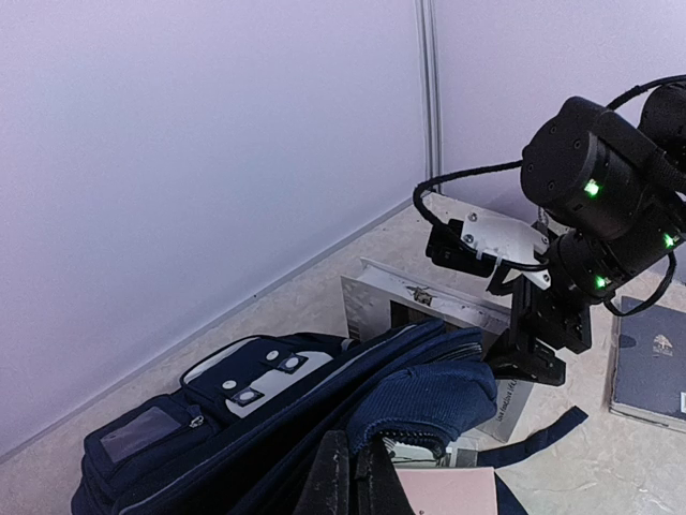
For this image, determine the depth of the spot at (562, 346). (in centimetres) Approx. 23.4 cm.
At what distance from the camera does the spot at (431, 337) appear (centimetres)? Approx. 16.3 cm.
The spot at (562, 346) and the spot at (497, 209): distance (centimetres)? Approx. 65.3 cm.
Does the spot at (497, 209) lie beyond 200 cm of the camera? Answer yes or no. No.
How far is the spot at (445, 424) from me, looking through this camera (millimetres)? Approx. 100 mm.
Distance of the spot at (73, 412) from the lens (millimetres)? Approx. 452 mm.
